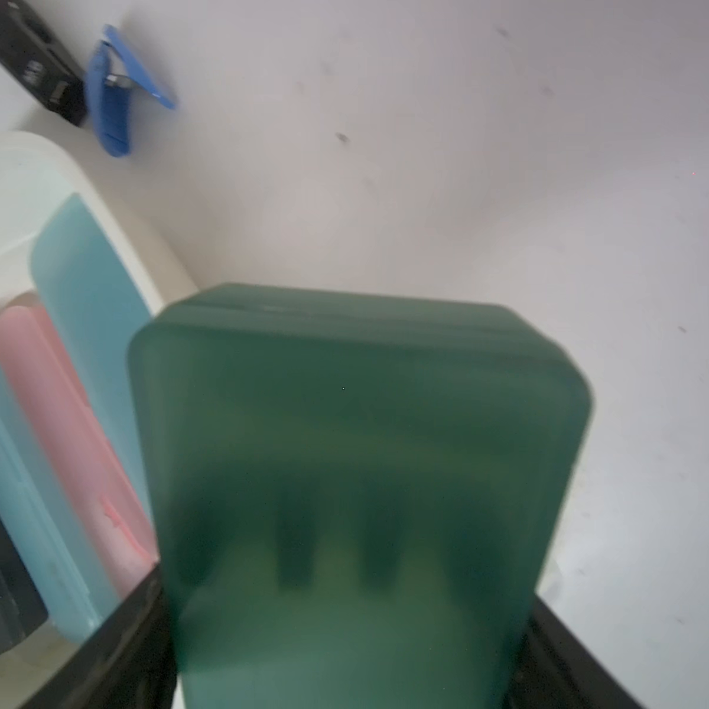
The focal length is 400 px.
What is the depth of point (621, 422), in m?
0.196
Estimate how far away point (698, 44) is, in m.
0.173
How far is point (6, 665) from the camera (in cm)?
29.2
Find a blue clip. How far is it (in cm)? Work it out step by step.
Pixel: (114, 98)
Edges: (88, 113), (145, 67)
Size in the image = √((145 - 88)² + (113 - 67)²) = 73 px
Physical size ≈ 4.7 cm
Distance from the camera = focal length × physical size / size in the image = 400 × 4.7 / 73 = 25.8 cm
